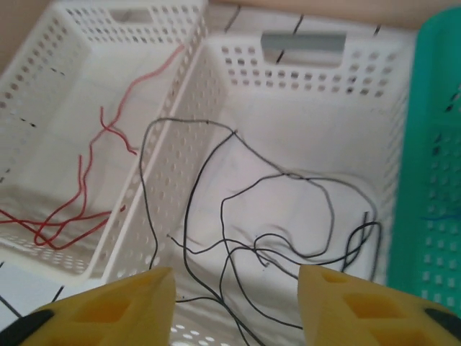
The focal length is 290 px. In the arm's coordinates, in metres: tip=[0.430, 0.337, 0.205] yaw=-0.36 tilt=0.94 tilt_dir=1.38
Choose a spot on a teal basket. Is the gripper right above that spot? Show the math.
Teal basket: at (425, 266)
Spot straight below the gripper: (284, 302)
Offset right in the picture ≈ 0.121 m
Offset up in the picture ≈ 0.024 m
Picture right, in the arm's axes = (cos(yaw), sin(yaw)) = (cos(-0.36), sin(-0.36)) = (0.936, -0.352)
Picture up, in the arm's axes = (-sin(yaw), cos(yaw)) = (0.352, 0.936)
Move = offset right × picture right + offset up × picture up = 0.121 × (0.936, -0.352) + 0.024 × (0.352, 0.936) = (0.122, -0.020) m
Target = tip + move = (0.430, 0.337) + (0.122, -0.020) = (0.552, 0.317) m
Length of the move = √(0.122² + (-0.020)²) = 0.124 m
Lined up (within 0.02 m)? 0.124 ≥ 0.02, so no
